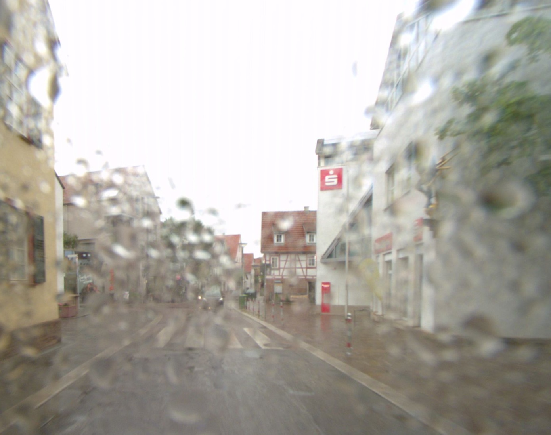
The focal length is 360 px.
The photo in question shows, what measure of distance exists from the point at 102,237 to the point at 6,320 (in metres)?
34.6

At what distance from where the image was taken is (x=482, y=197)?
11.3 m

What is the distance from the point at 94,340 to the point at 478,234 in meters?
10.8

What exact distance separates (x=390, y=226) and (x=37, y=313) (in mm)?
13664

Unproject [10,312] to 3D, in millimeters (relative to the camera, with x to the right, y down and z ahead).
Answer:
(-5082, 1704, 5793)

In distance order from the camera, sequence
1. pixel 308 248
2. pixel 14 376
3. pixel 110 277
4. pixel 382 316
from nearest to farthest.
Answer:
1. pixel 14 376
2. pixel 382 316
3. pixel 110 277
4. pixel 308 248

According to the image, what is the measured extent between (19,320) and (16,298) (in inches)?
17.2

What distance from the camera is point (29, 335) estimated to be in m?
6.24

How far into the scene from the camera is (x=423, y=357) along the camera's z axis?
12174mm

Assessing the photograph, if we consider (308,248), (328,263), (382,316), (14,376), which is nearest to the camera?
(14,376)

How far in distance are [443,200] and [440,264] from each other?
170 centimetres

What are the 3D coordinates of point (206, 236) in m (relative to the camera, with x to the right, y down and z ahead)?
(-8.17, 2.00, 41.28)

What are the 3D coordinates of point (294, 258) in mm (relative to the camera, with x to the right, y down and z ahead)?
(1656, 4514, 40988)

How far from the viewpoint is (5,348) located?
17.5ft

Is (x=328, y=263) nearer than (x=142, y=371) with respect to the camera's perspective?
No

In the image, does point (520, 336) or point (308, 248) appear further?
point (308, 248)

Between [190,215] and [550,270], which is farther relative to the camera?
[190,215]

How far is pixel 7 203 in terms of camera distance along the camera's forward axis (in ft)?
20.2

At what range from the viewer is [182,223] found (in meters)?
41.8

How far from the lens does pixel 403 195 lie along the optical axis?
50.2 feet

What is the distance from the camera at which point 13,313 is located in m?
5.86

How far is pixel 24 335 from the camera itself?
6.12 metres

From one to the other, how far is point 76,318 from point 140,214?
90.4 feet
